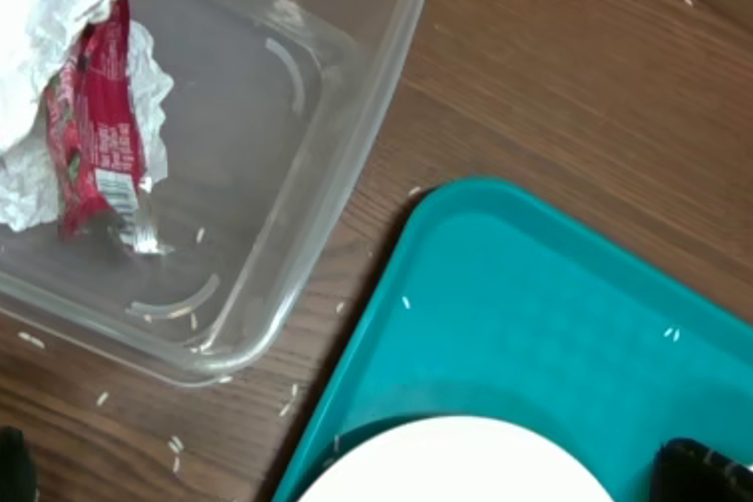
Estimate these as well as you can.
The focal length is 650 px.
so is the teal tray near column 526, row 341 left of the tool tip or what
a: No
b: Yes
a
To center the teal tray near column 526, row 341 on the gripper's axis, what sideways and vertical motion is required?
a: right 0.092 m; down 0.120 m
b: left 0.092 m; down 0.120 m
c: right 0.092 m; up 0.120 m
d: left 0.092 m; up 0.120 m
a
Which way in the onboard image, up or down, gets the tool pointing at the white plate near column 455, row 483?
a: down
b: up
a
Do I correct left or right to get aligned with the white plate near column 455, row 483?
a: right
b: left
a
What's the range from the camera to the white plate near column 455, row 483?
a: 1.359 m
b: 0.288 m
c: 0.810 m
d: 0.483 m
b
